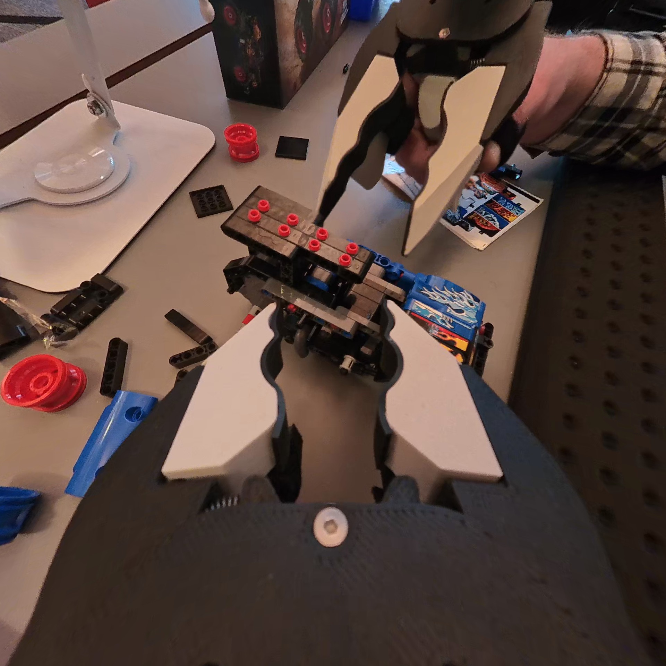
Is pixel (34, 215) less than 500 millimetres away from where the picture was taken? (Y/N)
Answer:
Y
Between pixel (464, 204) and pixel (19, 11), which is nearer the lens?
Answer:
pixel (464, 204)
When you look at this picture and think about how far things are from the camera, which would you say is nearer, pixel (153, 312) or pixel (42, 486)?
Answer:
pixel (42, 486)
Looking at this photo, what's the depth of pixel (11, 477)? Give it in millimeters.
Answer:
156 millimetres
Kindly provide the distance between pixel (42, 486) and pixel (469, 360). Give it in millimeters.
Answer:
242 millimetres
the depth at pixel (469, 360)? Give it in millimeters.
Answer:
144 millimetres
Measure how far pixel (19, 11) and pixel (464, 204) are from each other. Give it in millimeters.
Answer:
3359 millimetres
